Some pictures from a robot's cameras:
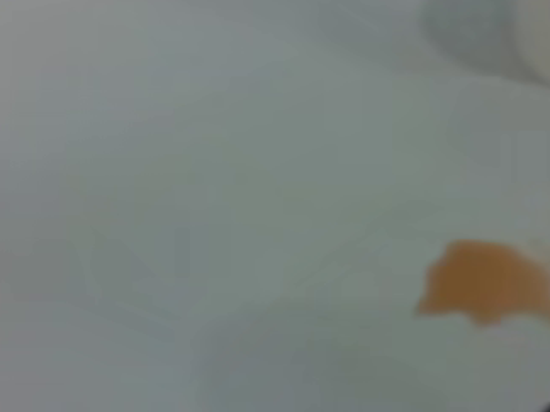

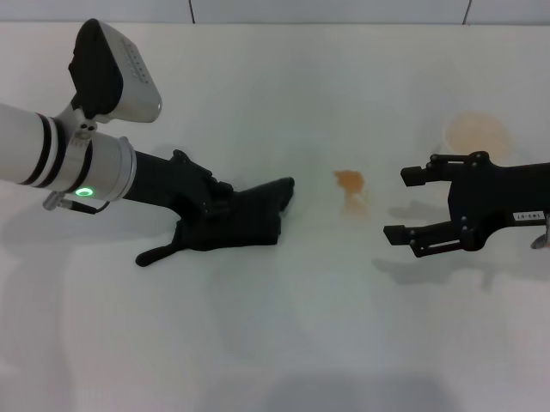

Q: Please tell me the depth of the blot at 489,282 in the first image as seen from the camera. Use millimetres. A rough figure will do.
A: Around 296 millimeters
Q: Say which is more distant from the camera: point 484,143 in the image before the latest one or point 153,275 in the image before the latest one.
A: Point 484,143 in the image before the latest one
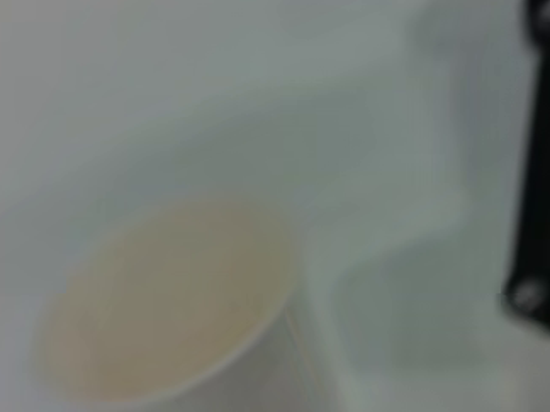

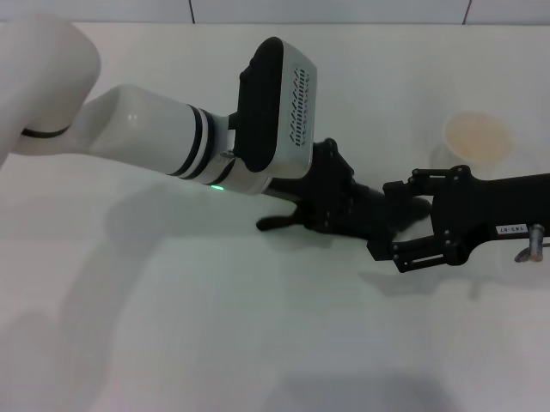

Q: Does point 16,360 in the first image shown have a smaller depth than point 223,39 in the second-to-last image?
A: Yes
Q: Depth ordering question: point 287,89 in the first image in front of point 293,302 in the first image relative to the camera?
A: No
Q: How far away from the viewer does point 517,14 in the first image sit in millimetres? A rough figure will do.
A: Around 372 millimeters
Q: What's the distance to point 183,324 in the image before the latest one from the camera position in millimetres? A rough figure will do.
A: Around 286 millimeters
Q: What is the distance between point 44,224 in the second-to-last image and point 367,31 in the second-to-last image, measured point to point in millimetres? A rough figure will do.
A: Around 166 millimeters
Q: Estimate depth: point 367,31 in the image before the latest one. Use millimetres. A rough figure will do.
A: Around 468 millimeters
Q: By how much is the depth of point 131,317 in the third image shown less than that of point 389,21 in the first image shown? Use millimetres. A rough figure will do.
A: 111 millimeters
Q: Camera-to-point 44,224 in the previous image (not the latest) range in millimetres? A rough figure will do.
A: Around 451 millimeters
